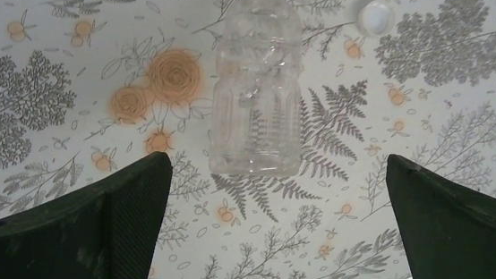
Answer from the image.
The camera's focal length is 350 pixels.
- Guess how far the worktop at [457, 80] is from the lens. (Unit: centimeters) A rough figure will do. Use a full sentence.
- Seen from the camera, the worktop at [457, 80] lies at a depth of 33 cm.
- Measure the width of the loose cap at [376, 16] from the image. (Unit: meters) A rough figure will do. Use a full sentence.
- The physical width of the loose cap at [376, 16] comes out to 0.03 m.
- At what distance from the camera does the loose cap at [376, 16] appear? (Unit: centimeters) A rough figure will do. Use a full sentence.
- The range from the camera to the loose cap at [376, 16] is 30 cm.
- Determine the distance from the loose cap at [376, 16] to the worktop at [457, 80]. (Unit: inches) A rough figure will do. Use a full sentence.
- The worktop at [457, 80] lies at a distance from the loose cap at [376, 16] of about 4 in.
